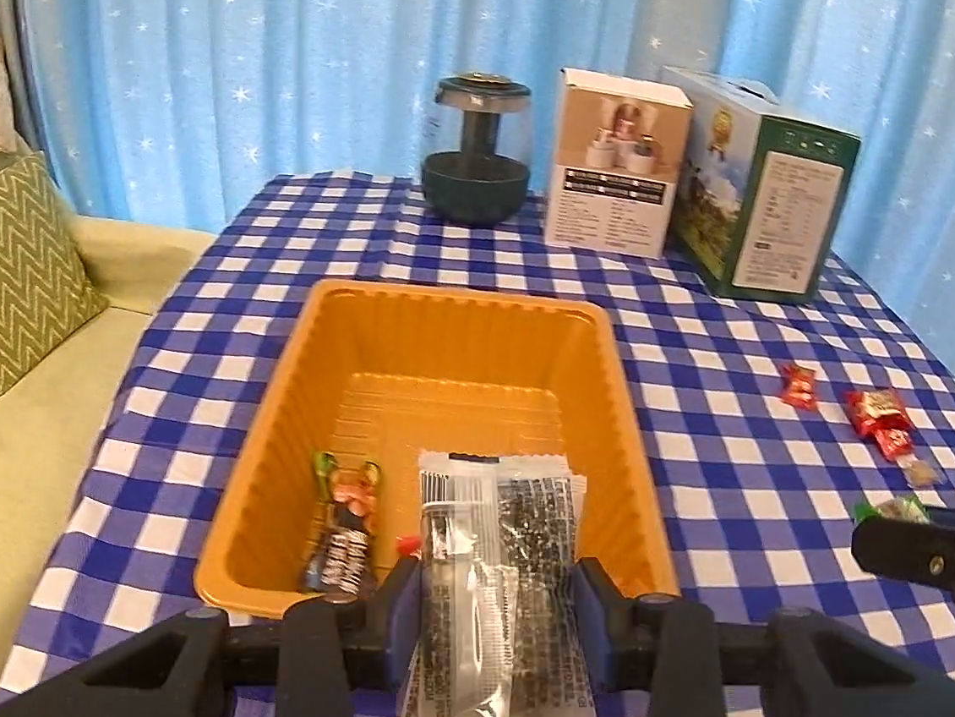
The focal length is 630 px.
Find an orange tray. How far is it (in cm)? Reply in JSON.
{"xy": [389, 373], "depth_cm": 46.2}
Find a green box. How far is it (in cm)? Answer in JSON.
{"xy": [764, 185], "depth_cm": 54.5}
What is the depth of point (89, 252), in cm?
102.2
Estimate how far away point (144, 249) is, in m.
1.014
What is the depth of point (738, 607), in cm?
34.1
